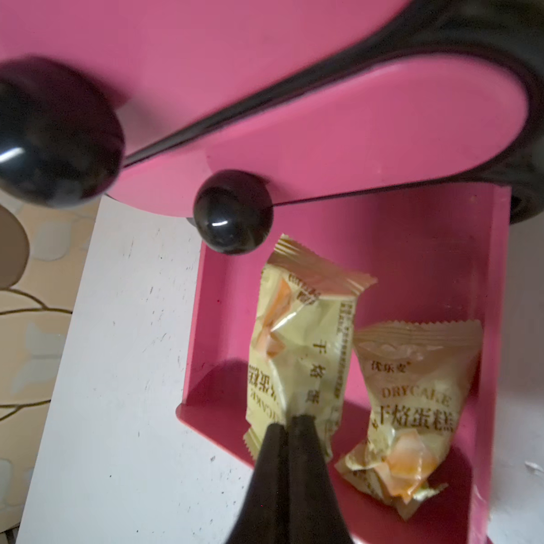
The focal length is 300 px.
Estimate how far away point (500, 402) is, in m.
0.14
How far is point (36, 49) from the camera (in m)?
0.06
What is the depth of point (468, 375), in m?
0.12
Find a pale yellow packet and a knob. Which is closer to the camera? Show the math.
Pale yellow packet: at (418, 361), depth ≈ 12.5 cm
Knob: at (40, 127), depth ≈ 6.0 cm
Depths: 6.0 < 12.5
Closer to the camera: knob
